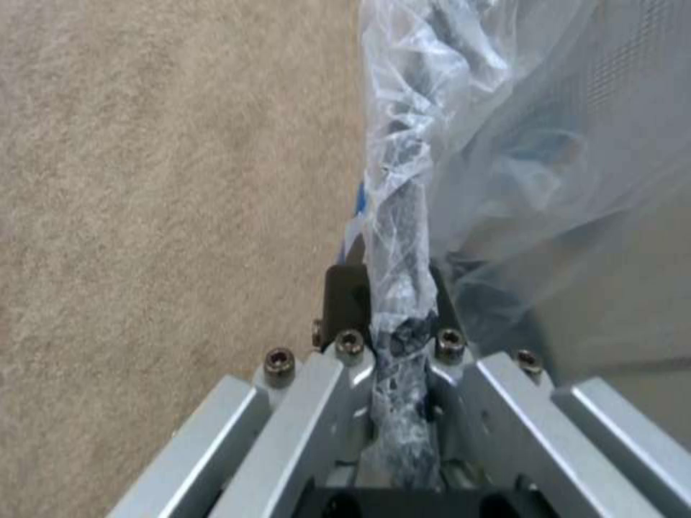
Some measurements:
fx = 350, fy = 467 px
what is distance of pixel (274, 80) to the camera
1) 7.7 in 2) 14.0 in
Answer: 2)
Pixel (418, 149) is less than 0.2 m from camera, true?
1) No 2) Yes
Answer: 2)
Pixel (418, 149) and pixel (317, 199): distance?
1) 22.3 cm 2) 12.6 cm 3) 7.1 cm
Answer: 1)
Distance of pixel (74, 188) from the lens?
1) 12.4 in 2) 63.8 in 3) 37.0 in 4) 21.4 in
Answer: 1)
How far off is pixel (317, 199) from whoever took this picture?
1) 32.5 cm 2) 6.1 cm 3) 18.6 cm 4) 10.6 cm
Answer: 1)
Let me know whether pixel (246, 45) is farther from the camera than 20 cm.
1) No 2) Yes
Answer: 2)
